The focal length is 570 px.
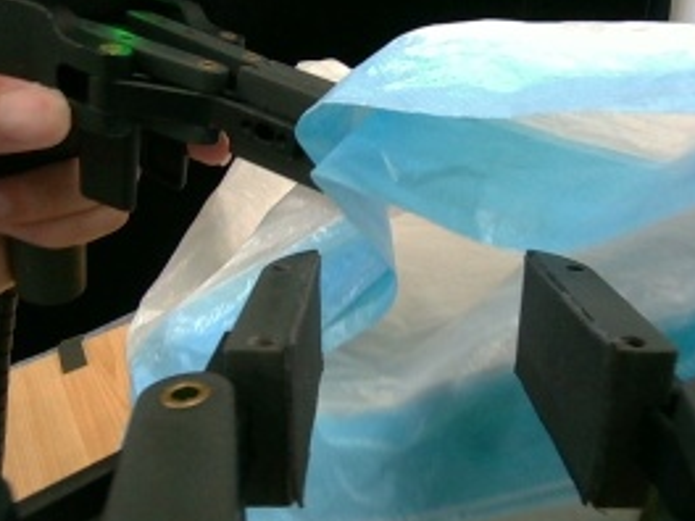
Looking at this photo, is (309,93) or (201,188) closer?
(309,93)

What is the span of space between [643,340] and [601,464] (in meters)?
0.018

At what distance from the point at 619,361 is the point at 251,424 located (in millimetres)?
47

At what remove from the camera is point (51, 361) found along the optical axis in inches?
20.63

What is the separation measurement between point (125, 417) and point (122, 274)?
0.913 m

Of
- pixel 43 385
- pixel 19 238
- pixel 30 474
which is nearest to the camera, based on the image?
pixel 19 238

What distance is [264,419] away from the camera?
72 millimetres

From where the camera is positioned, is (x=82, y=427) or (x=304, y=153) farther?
(x=82, y=427)

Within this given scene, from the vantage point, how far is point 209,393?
6.7cm

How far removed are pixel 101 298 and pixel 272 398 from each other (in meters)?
1.344

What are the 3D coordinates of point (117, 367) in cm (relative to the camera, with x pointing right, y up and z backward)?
(-20.2, -9.4, -50.9)

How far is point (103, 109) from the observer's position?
5.54 inches

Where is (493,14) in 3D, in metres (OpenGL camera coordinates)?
(0.385, 0.646, -1.488)

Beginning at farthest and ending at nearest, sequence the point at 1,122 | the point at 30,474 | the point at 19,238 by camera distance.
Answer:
the point at 30,474
the point at 19,238
the point at 1,122

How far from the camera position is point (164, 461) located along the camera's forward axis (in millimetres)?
56

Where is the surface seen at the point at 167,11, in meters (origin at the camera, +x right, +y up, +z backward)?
(-0.055, 0.077, -0.179)

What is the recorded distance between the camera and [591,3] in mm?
1410

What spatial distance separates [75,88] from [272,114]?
0.049 metres

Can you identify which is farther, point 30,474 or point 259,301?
point 30,474

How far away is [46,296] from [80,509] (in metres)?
0.163

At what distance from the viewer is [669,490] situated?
68mm

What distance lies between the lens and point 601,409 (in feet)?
0.239

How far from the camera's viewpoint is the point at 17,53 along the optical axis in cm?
14.1
